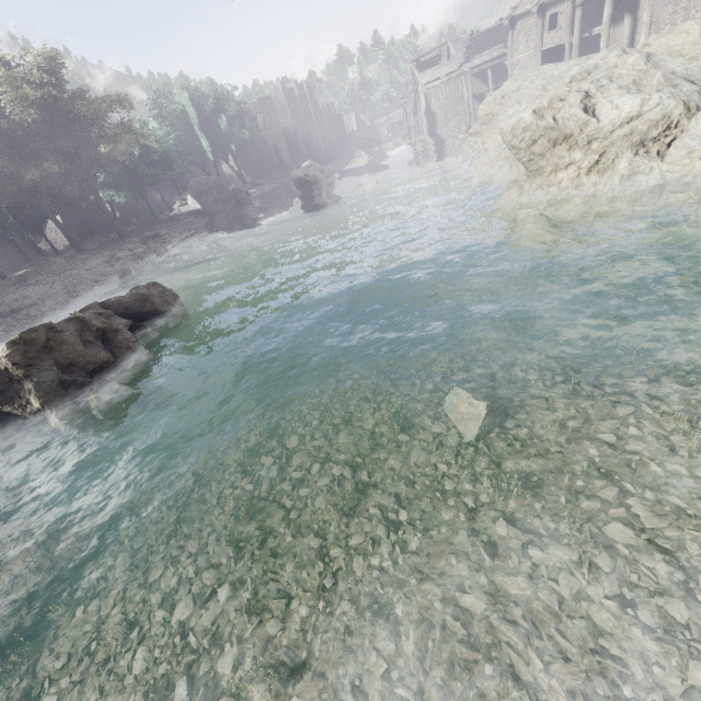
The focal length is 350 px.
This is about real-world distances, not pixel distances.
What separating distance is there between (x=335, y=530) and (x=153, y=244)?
24.9 m

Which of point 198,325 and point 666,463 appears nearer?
point 666,463

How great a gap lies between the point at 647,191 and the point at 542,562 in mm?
8892

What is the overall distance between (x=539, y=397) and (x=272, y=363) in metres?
5.39

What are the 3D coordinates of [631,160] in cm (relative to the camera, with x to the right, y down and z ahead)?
(631, -427, 788)

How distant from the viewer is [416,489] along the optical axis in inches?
159

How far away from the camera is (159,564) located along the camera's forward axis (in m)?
4.38

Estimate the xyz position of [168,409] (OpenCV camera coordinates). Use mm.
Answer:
(-3833, 1232, 7367)

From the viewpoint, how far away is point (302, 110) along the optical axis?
63.0m

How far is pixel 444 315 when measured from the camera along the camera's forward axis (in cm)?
771

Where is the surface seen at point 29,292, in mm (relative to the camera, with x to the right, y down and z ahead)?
(-15191, -2717, 16562)

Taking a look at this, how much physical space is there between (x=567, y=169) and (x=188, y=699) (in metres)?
11.5

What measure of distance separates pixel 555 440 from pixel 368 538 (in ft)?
7.83

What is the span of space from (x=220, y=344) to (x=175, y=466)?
4543 millimetres

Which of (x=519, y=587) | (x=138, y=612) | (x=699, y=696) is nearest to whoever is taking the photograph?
(x=699, y=696)

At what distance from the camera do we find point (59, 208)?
2566cm

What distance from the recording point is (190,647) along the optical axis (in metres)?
3.46

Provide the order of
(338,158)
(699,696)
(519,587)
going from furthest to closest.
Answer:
1. (338,158)
2. (519,587)
3. (699,696)

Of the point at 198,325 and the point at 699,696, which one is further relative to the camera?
the point at 198,325

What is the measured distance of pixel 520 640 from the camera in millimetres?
2664

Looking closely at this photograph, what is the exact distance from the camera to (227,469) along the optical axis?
5.44 m

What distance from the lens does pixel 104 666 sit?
3592mm

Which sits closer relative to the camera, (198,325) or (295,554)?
(295,554)
